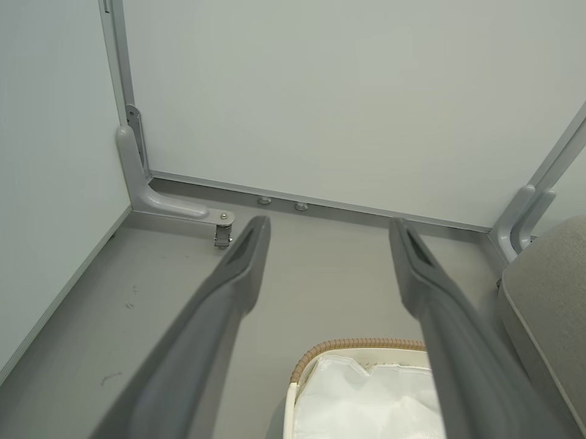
- direct distance the spot at pixel <478, 202>–the spot at pixel <564, 90> (inches): 12.3
- direct distance the spot at pixel <558, 286>–the spot at pixel <286, 370> (inches): 19.2
- direct distance the spot at pixel <403, 103>–the spot at pixel <216, 53> (inches): 15.3
- depth order the spot at pixel <483, 157> vs the spot at pixel <558, 286> - farther: spot at pixel <483, 157>
- depth of the spot at pixel <286, 370> (inches): 20.6
- the spot at pixel <403, 103> depth from viewpoint (inches): 23.9
- viewer distance to the spot at pixel <564, 90> (inches): 22.1
